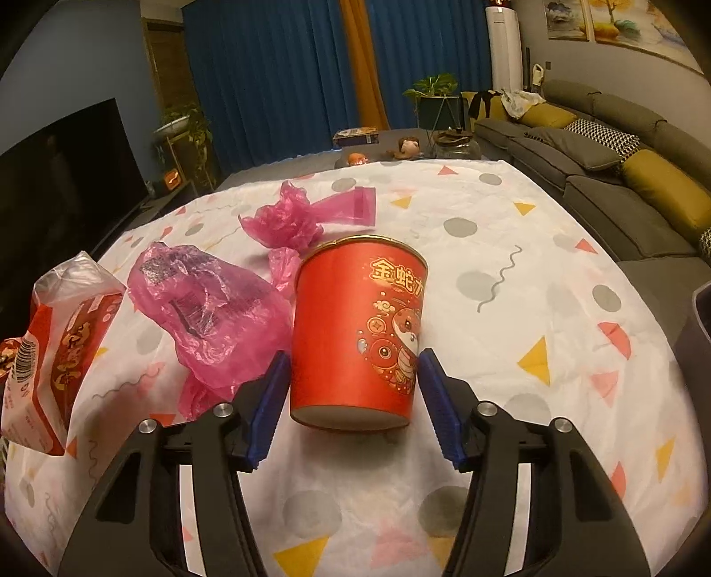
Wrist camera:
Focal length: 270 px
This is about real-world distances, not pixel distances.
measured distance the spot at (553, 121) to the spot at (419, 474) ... 229 centimetres
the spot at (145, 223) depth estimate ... 123 centimetres
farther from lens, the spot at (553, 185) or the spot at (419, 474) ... The spot at (553, 185)
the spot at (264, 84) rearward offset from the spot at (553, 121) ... 86 centimetres
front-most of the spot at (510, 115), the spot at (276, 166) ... The spot at (510, 115)
